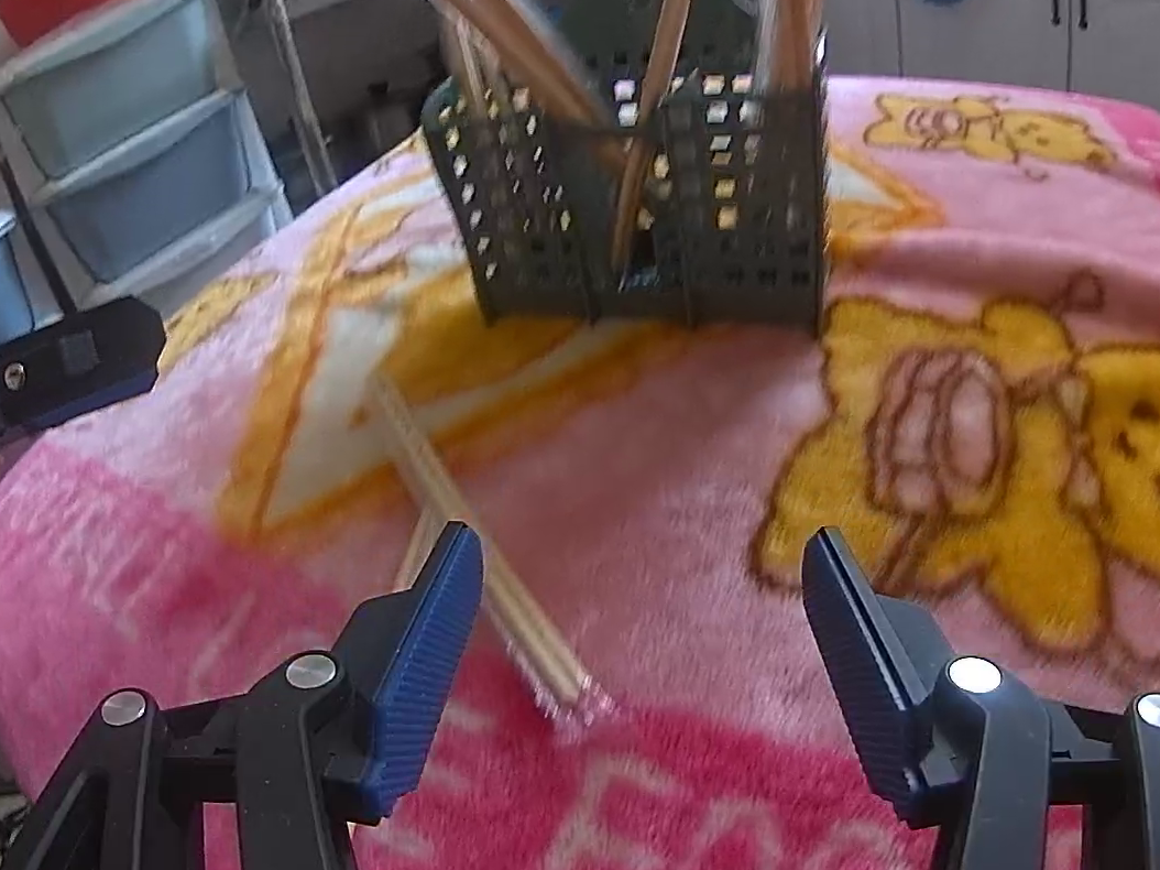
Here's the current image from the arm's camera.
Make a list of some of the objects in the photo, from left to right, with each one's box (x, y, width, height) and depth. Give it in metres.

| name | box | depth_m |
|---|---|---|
| plastic storage drawer | [33, 91, 222, 191] | 0.684 |
| wooden chopsticks | [366, 373, 231, 341] | 0.179 |

